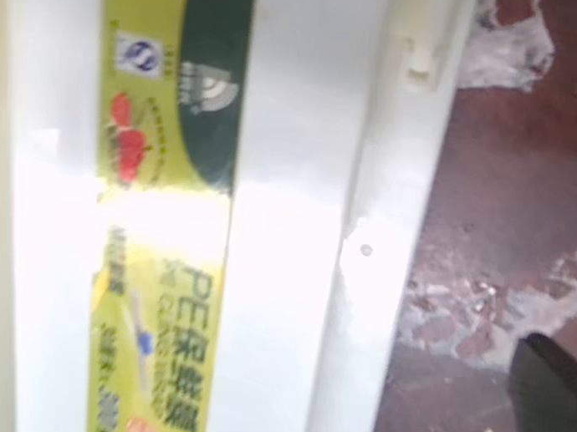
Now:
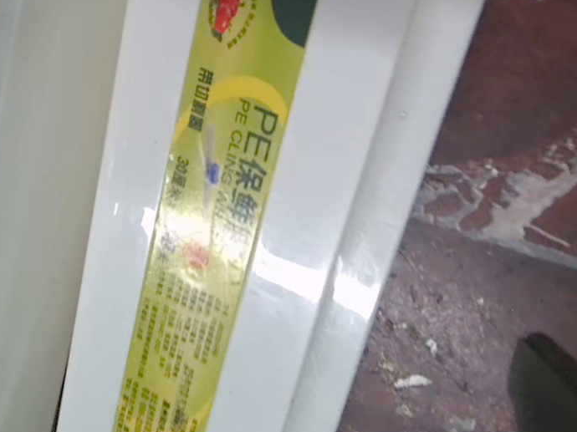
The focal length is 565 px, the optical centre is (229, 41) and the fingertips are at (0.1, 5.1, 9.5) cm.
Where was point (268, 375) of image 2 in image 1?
out of view
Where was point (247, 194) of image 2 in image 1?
[189, 366]
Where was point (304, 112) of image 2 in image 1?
[242, 271]
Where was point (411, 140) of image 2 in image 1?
[381, 276]
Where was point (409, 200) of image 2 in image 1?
[388, 337]
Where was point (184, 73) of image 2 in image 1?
[91, 233]
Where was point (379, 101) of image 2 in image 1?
[332, 247]
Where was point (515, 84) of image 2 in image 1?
[506, 191]
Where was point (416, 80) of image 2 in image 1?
[377, 210]
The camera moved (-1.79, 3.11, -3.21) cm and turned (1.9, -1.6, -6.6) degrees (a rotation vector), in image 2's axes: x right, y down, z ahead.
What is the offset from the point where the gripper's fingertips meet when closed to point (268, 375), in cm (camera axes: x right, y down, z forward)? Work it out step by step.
In image 1: out of view, so can't triangulate
Estimated depth ≈ 16.4 cm
Right of the camera ≈ 1.1 cm
Down from the camera ≈ 9.1 cm
From the fingertips = (right, down, depth) - fingertips = (1.1, 9.1, 16.4) - (0.1, 5.1, 9.5) = (1.0, 4.0, 6.9) cm
If I closed now, would that point be between the fingertips? no
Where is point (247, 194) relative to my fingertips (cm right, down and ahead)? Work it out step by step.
In image 1: (189, 366)
Lens distortion: small
With the camera's turn undone = (189, 366) rotated by (-1.9, 1.6, 6.6) degrees = (165, 385)
Shift in y = 385 - 194 = 191 px
Pixels from centre = 385 - 41 = 344 px
Depth = (focal length × move down - pixels from centre × move ahead) / shift = (565 × 3.11 - 344 × (-3.21)) / 191 = (1757.15 - (-1104.24)) / 191 = 2861.39 / 191 = 15.0 cm
Right of the camera ≈ 0.5 cm
Down from the camera ≈ 3.8 cm
From the fingertips = (right, down, depth) - fingertips = (0.5, 3.8, 15.0) - (0.1, 5.1, 9.5) = (0.4, -1.3, 5.5) cm
If I closed now, would that point be between the fingertips? no
